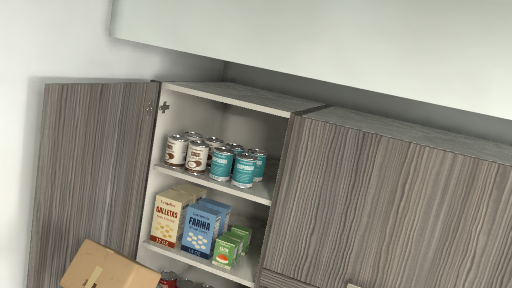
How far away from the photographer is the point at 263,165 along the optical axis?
5.380 feet

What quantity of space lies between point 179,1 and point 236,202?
3.845ft

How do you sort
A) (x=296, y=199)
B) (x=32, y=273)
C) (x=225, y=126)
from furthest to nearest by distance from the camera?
(x=225, y=126) → (x=296, y=199) → (x=32, y=273)

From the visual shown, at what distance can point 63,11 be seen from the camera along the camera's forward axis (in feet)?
3.611

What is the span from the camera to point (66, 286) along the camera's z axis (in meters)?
1.019

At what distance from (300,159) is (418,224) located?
1.296ft

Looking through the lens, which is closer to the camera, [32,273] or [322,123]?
[32,273]

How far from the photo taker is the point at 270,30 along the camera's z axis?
3.635 feet

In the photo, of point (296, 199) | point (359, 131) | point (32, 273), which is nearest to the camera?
point (32, 273)

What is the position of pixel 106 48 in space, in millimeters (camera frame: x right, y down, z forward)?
(-442, -282, 1283)

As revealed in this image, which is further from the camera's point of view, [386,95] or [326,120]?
[386,95]

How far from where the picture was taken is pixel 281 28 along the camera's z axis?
3.601 feet

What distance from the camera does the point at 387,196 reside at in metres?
1.288

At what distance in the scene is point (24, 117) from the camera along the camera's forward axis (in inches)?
42.12

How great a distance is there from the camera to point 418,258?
1280 mm

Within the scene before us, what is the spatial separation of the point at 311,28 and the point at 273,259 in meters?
0.768

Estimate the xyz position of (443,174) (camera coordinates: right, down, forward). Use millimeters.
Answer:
(530, 86, 1227)

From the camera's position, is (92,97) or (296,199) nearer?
(92,97)

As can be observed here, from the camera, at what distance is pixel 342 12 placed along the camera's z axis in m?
1.042

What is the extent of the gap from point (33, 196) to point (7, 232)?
10.8cm

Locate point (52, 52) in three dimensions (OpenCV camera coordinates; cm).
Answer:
(-51.6, -23.2, 110.0)

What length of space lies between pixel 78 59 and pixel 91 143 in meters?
0.234

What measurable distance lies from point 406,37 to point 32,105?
920 millimetres
